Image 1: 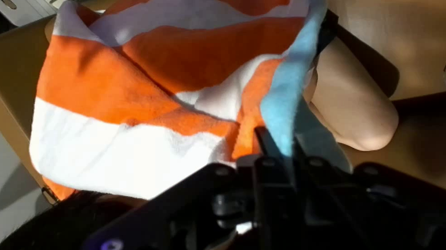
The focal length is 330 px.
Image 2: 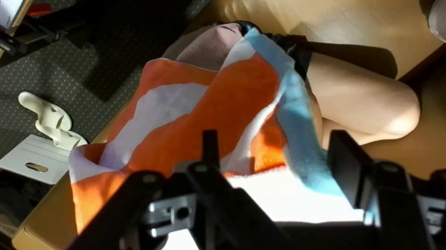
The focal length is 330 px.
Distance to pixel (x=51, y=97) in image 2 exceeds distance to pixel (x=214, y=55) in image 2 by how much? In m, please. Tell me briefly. Roughly 0.803 m farther from the camera.
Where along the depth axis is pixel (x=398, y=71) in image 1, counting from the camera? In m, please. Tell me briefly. Roughly 0.807 m from the viewpoint.
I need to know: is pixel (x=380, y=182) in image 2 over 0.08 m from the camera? Yes.
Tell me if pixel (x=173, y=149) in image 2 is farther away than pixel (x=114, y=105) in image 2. No.
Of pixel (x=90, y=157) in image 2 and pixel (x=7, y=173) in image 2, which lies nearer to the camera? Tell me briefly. Pretty sure it's pixel (x=90, y=157) in image 2.
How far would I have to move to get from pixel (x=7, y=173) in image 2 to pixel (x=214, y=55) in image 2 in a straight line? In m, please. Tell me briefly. My estimate is 1.261 m.
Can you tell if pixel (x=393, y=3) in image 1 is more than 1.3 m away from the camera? No.
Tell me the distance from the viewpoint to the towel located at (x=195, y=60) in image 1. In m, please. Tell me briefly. Close to 0.386 m.
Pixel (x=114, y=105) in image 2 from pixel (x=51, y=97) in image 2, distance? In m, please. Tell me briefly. ~0.307 m
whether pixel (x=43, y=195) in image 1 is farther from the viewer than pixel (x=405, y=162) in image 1 Yes.
